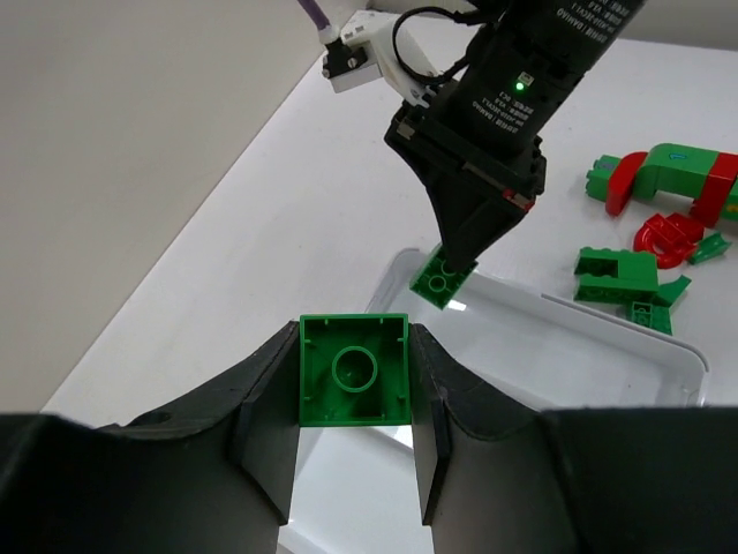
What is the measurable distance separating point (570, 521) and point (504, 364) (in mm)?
385

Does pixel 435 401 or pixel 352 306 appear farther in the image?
pixel 352 306

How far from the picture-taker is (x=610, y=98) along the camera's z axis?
1.767 feet

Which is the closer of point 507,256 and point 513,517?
point 513,517

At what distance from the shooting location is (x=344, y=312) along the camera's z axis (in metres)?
0.46

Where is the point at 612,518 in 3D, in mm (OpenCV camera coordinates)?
(16, 16, 29)

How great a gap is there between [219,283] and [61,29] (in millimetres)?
266

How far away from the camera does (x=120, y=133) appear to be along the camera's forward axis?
1.452ft

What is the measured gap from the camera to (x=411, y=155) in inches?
10.84

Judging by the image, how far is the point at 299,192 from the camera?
1.823 feet

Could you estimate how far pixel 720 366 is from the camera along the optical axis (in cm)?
37.3

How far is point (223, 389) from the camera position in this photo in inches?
3.54

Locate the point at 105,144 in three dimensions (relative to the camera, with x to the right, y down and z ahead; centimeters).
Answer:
(-25.9, -13.4, 43.3)

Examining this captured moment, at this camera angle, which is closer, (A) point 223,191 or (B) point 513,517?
(B) point 513,517

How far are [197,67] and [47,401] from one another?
393 mm

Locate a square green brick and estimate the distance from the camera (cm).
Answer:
(353, 372), 13.8 cm

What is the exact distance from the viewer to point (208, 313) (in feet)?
1.61

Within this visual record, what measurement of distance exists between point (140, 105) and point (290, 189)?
0.18 meters
